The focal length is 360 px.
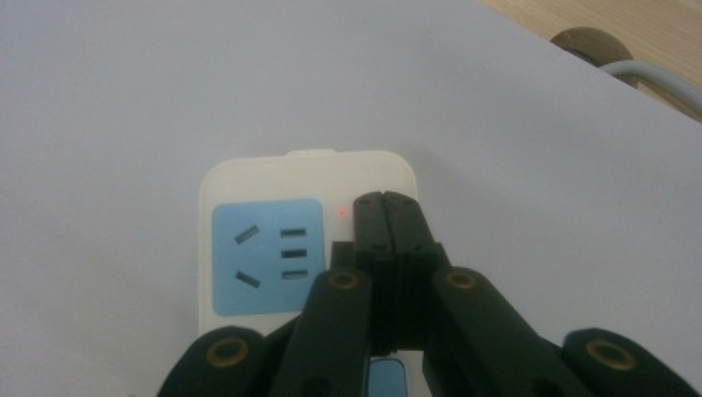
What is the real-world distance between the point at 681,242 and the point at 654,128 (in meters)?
0.050

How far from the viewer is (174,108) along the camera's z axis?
5.90 inches

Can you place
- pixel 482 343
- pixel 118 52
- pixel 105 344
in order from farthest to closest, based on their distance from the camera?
pixel 118 52
pixel 105 344
pixel 482 343

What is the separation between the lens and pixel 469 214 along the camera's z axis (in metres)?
0.147

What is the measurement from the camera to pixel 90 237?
0.140 m

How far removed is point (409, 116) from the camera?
153mm

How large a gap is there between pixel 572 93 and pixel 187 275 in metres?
0.179

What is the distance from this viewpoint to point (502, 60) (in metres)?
0.160

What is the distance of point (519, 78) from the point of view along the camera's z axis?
158 millimetres

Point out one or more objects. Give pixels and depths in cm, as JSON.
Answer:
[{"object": "small red light", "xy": [343, 214], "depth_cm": 11.6}]

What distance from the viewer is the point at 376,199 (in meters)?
0.112

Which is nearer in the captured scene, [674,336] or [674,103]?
[674,336]

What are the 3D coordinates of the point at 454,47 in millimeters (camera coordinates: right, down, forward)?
(46, -67, 160)

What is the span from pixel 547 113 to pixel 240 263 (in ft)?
0.460

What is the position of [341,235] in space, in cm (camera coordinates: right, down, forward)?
(-0.3, 1.2, 11.4)

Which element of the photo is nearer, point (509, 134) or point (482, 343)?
point (482, 343)

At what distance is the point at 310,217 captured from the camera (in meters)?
0.115

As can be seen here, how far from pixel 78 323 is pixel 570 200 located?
200mm
